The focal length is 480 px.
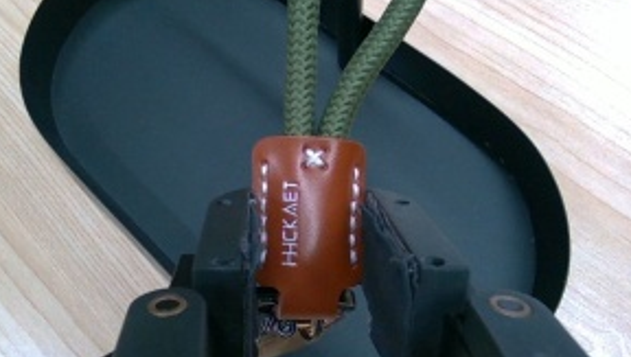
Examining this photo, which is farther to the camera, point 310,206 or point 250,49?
point 250,49

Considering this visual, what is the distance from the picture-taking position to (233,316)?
75 mm

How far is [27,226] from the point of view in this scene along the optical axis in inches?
9.48

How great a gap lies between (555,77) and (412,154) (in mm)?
85

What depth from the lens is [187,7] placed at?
0.28 metres

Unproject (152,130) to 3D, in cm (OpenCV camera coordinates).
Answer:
(-9.0, -2.7, 25.7)

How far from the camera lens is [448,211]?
23.5cm

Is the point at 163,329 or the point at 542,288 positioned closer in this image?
the point at 163,329

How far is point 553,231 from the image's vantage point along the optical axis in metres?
0.21

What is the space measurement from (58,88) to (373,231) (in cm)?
24.8

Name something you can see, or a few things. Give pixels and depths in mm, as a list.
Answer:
- black oval tray (134, 60): 274 mm

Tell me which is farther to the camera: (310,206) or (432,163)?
(432,163)

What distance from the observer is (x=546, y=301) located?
7.98 inches

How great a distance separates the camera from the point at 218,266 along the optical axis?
0.242ft

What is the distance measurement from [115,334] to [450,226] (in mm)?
169

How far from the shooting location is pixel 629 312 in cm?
21.8

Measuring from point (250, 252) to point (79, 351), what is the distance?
0.18 m

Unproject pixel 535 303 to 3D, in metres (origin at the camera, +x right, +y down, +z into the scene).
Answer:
(0.033, 0.019, 0.073)
